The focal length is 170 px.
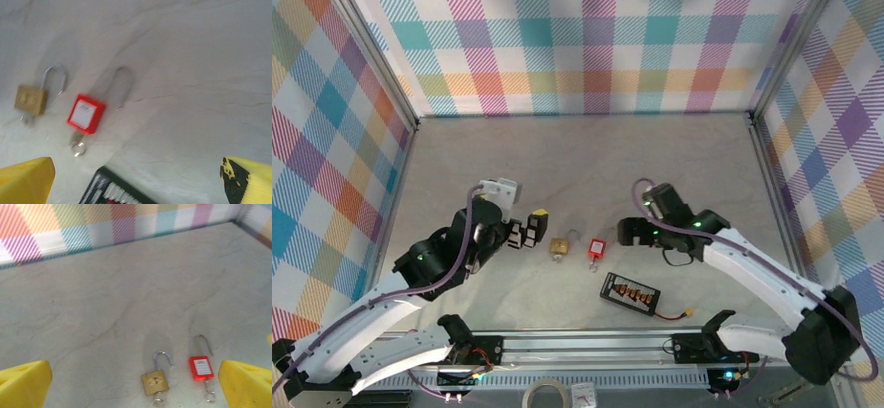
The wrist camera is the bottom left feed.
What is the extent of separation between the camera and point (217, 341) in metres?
0.400

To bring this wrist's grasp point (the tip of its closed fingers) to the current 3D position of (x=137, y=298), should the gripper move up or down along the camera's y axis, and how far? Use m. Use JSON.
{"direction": "up", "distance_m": 0.057}

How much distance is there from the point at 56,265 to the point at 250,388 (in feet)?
1.951

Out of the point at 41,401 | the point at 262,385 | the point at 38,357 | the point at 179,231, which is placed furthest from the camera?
the point at 179,231

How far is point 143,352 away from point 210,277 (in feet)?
1.098

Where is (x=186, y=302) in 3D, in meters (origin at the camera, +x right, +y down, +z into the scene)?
(0.150, -0.013, 0.470)

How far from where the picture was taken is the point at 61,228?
53.9 cm

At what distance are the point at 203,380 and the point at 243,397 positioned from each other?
30.8cm

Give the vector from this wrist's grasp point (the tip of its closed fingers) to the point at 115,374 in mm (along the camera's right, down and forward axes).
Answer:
(-38, 108, 258)

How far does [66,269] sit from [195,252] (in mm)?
454

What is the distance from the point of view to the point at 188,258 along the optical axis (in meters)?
0.588

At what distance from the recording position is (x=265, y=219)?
0.693 metres

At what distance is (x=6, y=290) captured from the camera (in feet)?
1.582

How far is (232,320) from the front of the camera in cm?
43.5

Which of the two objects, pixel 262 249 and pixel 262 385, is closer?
pixel 262 385

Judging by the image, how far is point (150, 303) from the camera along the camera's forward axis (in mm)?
463

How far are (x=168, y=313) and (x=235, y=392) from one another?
37.0 cm

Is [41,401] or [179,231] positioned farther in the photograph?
[179,231]

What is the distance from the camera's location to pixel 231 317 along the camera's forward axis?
442mm

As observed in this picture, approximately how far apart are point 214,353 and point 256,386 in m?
0.353

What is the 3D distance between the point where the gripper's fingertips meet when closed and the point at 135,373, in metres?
0.281

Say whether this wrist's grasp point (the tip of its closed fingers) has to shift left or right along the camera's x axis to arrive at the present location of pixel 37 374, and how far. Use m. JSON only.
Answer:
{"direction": "left", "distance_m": 0.048}

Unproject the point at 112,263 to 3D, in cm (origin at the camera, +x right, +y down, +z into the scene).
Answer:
(-7.1, -14.6, 56.3)

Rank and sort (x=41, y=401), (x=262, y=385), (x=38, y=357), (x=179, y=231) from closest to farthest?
(x=262, y=385)
(x=41, y=401)
(x=38, y=357)
(x=179, y=231)

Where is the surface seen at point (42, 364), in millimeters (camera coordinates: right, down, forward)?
(-47, 30, 86)

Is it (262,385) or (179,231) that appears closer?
(262,385)

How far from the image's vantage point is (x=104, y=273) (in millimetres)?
533
